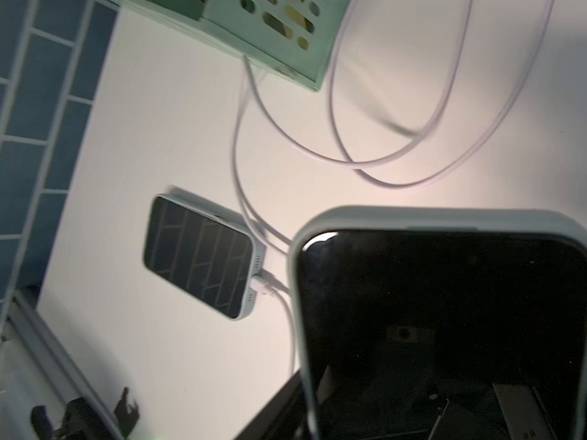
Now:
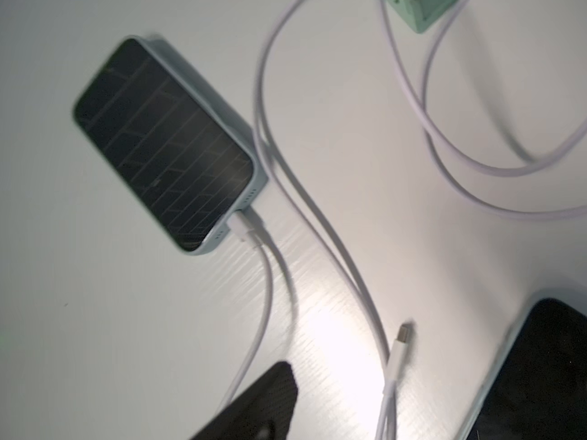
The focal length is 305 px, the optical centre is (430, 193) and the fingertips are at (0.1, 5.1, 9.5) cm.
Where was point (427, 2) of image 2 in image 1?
[308, 70]
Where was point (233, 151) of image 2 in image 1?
[237, 237]
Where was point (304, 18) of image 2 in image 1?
[247, 122]
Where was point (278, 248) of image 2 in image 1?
[287, 288]
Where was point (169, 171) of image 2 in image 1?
[205, 270]
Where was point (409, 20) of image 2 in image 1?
[304, 86]
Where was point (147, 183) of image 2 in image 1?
[196, 284]
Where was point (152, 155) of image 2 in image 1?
[191, 264]
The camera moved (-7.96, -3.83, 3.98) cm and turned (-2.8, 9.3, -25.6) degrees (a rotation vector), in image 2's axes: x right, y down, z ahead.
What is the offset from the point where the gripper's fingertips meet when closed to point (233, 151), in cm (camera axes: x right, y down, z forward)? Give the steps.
Same point in image 1: (237, 237)
Lens distortion: small
With the camera's turn undone = (237, 237) rotated by (2.8, -9.3, 25.6) degrees = (163, 116)
Disparity in x = 163 - 233 = -70 px
Pixels from centre = 163 - 430 = -267 px
Depth = (focal length * move right - pixels from centre * move ahead) / disparity = (305 * (-7.96) - (-267) * 3.98) / (-70) = (-2427.8 - (-1062.66)) / (-70) = -1365.14 / (-70) = 19.5 cm
Right of the camera ~ -12.6 cm
Down from the camera ~ -2.5 cm
From the fingertips = (right, down, depth) - fingertips = (-12.6, -2.5, 19.5) - (0.1, 5.1, 9.5) = (-12.7, -7.6, 10.0) cm
Would the fingertips close on that exact spot? no
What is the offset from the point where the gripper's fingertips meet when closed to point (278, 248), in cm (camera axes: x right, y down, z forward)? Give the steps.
Same point in image 1: (287, 288)
Lens distortion: small
With the camera's turn undone = (287, 288) rotated by (2.8, -9.3, 25.6) degrees = (197, 192)
Disparity in x = 197 - 278 = -81 px
Pixels from centre = 197 - 430 = -233 px
Depth = (focal length * move right - pixels from centre * move ahead) / disparity = (305 * (-7.96) - (-233) * 3.98) / (-81) = (-2427.8 - (-927.34)) / (-81) = -1500.46 / (-81) = 18.5 cm
Right of the camera ~ -9.3 cm
Down from the camera ~ 3.1 cm
From the fingertips = (right, down, depth) - fingertips = (-9.3, 3.1, 18.5) - (0.1, 5.1, 9.5) = (-9.4, -2.0, 9.0) cm
Would the fingertips close on that exact spot? no
